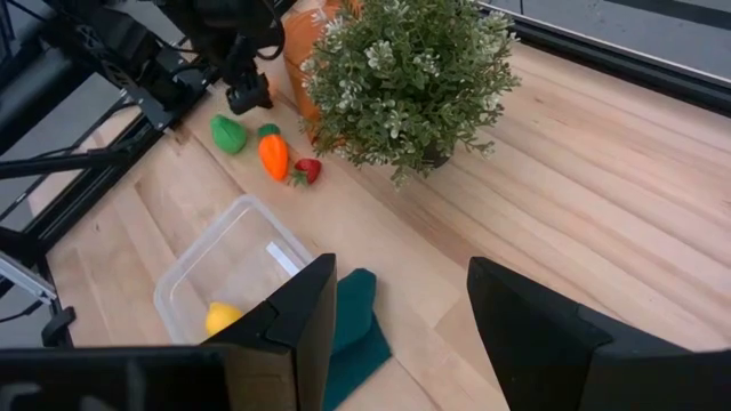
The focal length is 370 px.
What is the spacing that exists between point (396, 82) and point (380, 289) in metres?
0.220

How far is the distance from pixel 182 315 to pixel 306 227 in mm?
180

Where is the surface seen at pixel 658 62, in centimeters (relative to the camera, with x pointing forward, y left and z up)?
(38.5, -30.7, 15.3)

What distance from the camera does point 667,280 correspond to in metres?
0.318

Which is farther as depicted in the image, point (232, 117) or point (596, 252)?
point (232, 117)

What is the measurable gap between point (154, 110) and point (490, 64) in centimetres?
60.8

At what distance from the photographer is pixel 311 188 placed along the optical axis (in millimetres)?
500

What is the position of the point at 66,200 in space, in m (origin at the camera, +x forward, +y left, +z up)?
(0.664, 0.535, 0.016)

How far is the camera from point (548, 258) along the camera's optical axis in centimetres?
35.9

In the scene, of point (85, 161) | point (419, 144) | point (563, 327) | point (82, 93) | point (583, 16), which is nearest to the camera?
point (563, 327)

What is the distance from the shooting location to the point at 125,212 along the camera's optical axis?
62.1 cm

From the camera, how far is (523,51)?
0.468 meters

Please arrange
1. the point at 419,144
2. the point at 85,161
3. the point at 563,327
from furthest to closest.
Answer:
the point at 85,161, the point at 419,144, the point at 563,327

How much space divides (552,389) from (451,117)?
0.844 ft

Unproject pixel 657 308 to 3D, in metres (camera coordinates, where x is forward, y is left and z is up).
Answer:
(0.312, -0.249, -0.085)

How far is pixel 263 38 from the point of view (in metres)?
0.492

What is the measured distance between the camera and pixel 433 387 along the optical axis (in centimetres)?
34.8

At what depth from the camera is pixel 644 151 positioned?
368 mm

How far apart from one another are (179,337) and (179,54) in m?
0.531

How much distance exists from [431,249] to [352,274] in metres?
0.090

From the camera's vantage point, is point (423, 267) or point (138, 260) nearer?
point (423, 267)

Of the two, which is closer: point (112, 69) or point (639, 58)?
point (639, 58)

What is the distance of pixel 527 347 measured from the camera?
0.078m
